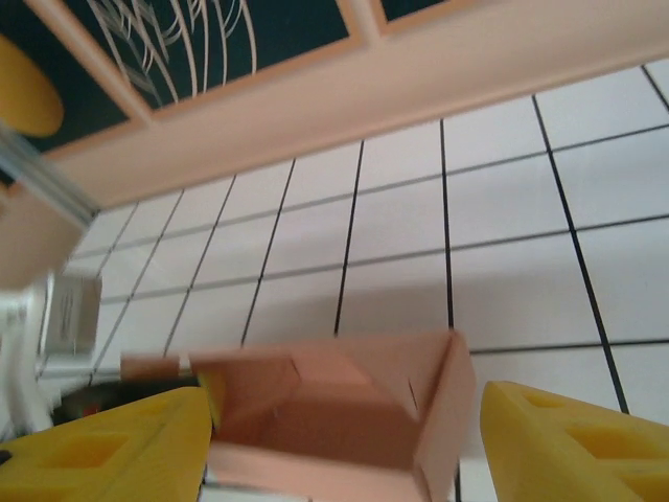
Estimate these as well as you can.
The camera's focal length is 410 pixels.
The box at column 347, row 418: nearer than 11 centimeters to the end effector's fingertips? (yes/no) no
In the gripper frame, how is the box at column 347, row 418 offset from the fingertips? right 0.7 centimeters / down 16.3 centimeters / forward 14.3 centimeters
